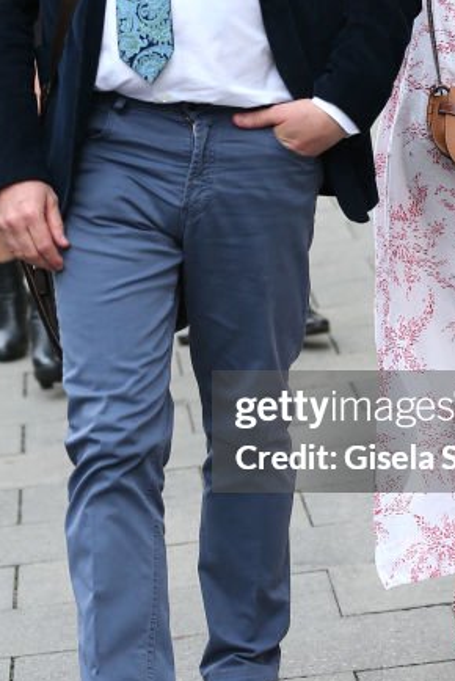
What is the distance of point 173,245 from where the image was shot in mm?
3881

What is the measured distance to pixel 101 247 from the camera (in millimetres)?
3813

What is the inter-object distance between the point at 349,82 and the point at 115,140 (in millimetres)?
393

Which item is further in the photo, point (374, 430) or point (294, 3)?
point (374, 430)

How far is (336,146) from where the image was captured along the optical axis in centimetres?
392

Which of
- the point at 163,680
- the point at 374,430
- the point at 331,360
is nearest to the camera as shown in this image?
the point at 163,680

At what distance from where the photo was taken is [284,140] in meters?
3.82

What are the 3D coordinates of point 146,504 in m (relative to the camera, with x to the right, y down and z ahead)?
(-0.13, 0.26, 3.78)

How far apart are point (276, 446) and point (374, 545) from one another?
1.14m

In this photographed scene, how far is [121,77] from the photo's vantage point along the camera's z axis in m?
3.78

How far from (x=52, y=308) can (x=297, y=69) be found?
628 millimetres

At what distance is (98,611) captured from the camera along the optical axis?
3.72m

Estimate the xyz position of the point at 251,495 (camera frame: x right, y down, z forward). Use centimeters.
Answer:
(4, 26, 401)

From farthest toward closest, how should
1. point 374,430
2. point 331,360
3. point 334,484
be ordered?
point 331,360, point 334,484, point 374,430

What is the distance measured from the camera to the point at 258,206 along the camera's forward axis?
3861 millimetres

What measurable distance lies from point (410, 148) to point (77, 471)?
965 mm

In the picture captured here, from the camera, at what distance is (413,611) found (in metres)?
4.73

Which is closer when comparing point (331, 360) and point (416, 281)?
point (416, 281)

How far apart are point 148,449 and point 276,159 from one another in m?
0.52

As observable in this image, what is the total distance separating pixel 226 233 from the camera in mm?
3854

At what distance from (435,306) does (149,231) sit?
0.73 meters

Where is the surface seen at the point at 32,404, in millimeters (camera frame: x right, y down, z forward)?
(-537, 173, 6527)

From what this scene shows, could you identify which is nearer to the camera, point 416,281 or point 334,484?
point 416,281
